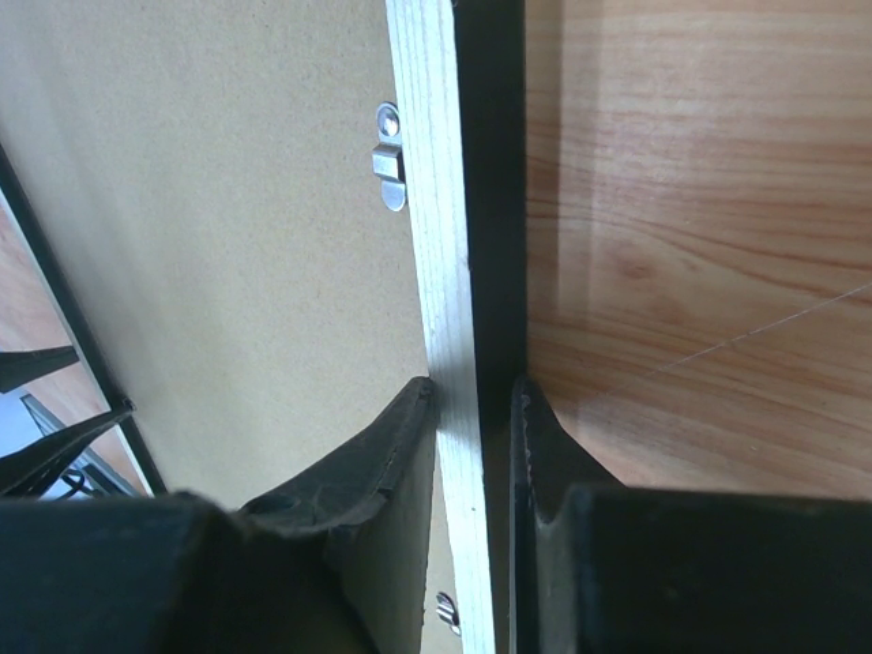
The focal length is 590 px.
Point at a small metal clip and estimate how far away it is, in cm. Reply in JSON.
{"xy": [386, 153], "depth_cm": 13.6}
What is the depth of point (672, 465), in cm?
13.5
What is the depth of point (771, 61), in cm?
8.7
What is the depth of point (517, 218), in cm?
12.6
